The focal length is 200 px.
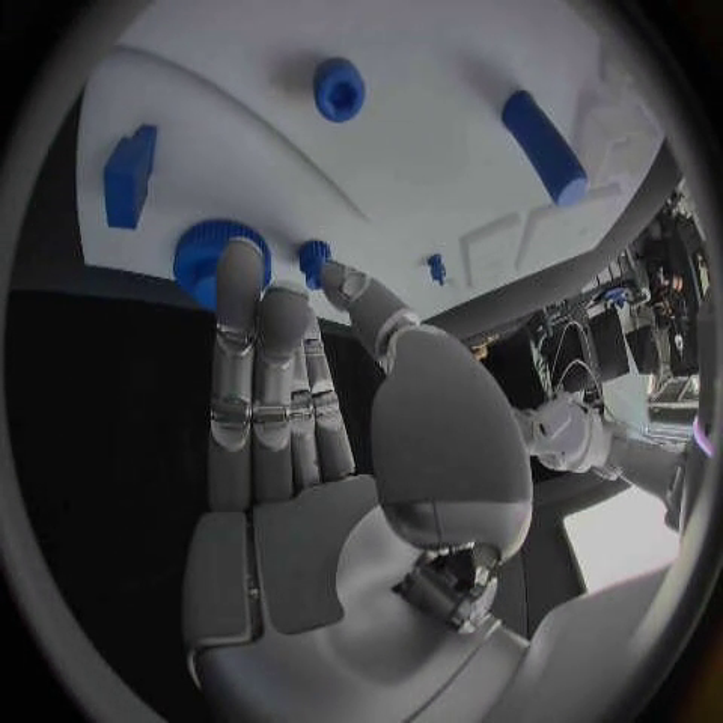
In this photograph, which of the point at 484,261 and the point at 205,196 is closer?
the point at 205,196

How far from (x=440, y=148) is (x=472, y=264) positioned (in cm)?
12.4

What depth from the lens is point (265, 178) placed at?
7.1 cm

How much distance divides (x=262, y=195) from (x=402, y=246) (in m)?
0.10

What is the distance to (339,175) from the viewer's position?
0.237 ft

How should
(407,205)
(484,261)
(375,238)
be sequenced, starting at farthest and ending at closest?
(484,261)
(375,238)
(407,205)

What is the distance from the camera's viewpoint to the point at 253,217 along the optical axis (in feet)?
0.29

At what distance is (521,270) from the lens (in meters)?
0.20

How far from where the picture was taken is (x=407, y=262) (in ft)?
0.53

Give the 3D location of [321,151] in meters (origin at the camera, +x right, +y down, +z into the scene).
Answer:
(-0.013, -0.064, 0.060)

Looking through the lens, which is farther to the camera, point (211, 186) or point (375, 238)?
point (375, 238)

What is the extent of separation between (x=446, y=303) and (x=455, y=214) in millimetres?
176

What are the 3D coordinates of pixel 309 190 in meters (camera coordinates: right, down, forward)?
(-0.022, -0.067, 0.084)

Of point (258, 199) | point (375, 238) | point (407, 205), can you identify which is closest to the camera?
point (258, 199)

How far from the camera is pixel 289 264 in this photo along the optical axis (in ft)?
0.43

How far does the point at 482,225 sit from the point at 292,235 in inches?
5.47

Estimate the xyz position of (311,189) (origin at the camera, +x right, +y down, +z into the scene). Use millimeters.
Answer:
(-22, -67, 84)

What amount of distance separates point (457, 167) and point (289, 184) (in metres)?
0.08

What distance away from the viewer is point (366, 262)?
152 millimetres

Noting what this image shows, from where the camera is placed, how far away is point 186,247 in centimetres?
7.6

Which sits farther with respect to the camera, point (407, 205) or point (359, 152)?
point (407, 205)

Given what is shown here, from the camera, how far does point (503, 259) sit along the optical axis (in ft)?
0.56
